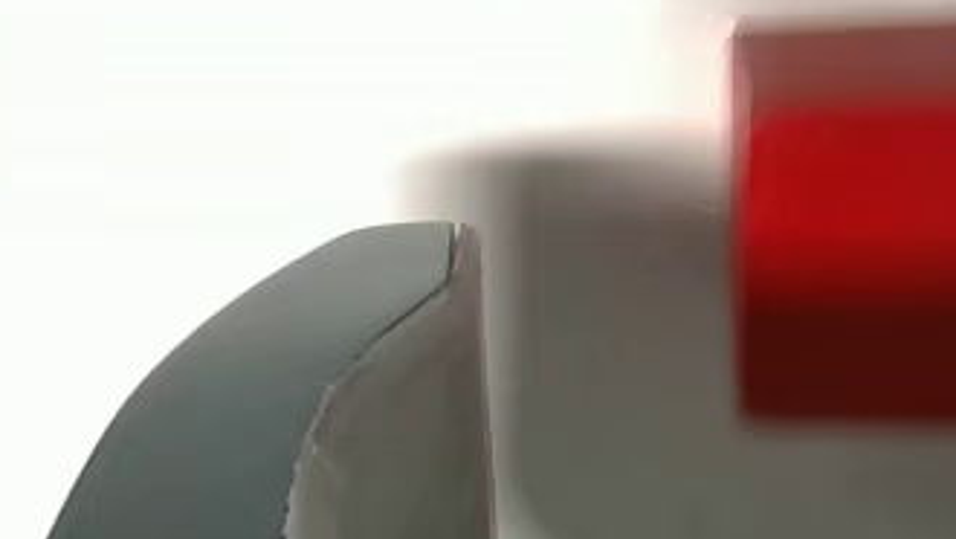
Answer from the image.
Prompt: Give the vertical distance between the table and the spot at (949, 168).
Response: 4.0cm.

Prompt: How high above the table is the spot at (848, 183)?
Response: 4.0cm.

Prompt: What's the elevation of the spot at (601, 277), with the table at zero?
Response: 0.0cm.

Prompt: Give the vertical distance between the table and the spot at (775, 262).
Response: 4.0cm.

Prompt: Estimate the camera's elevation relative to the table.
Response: 15.9cm.

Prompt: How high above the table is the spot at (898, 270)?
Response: 4.0cm.

